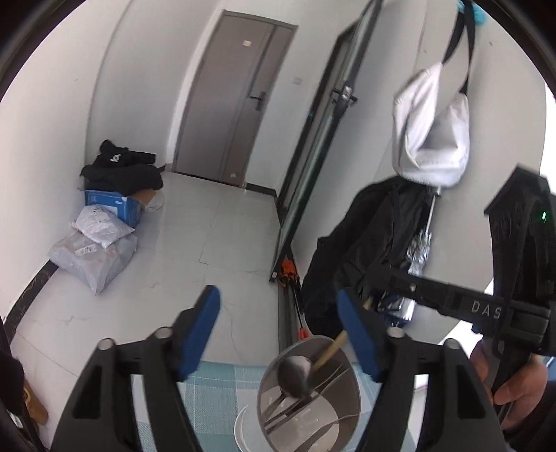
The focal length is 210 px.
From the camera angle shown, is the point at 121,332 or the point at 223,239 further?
the point at 223,239

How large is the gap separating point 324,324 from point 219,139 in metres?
2.135

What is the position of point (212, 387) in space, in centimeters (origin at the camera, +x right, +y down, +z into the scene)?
(-9.0, 20.8, 23.6)

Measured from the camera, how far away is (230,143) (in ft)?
6.862

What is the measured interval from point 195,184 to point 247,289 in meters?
1.447

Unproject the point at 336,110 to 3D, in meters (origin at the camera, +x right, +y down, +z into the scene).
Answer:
(0.230, -0.501, 0.713)

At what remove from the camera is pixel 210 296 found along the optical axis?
111 mm

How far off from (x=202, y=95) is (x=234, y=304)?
6.757 feet

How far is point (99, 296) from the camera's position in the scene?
0.635 m

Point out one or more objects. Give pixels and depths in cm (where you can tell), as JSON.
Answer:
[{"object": "metal holder cup", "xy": [345, 394], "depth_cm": 16.7}, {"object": "bench", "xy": [222, 386], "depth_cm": 24.2}, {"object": "white dish", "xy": [243, 429]}, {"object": "steel spoon", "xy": [295, 377], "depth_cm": 13.9}]

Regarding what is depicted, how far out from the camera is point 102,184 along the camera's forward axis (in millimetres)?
736

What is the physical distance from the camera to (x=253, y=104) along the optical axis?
189.5 centimetres

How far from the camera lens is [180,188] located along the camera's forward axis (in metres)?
1.806

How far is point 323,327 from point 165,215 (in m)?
1.284

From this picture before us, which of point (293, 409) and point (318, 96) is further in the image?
point (318, 96)

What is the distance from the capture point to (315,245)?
1.046 metres

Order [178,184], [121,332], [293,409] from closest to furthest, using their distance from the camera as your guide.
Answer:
[293,409] < [121,332] < [178,184]

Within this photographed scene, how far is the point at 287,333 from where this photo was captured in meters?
0.834
